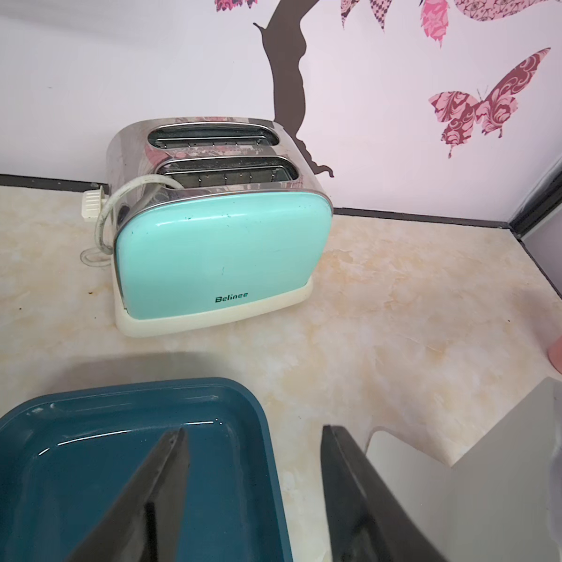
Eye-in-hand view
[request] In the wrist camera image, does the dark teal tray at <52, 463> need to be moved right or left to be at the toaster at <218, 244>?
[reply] Right.
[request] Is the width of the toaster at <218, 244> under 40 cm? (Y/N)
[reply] Y.
